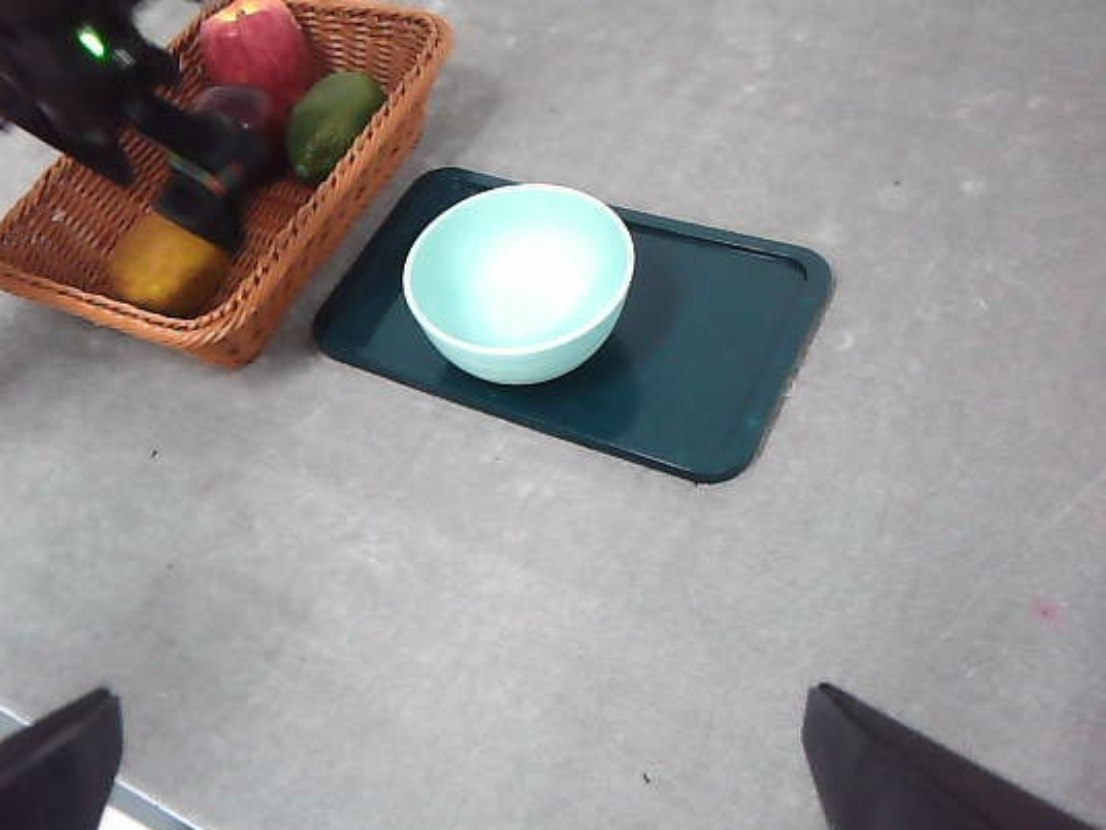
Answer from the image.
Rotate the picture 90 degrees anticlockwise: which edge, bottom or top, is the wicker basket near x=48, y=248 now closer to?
bottom
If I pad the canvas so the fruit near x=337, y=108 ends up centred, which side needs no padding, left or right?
right
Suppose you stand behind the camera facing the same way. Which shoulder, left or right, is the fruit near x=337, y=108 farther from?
right
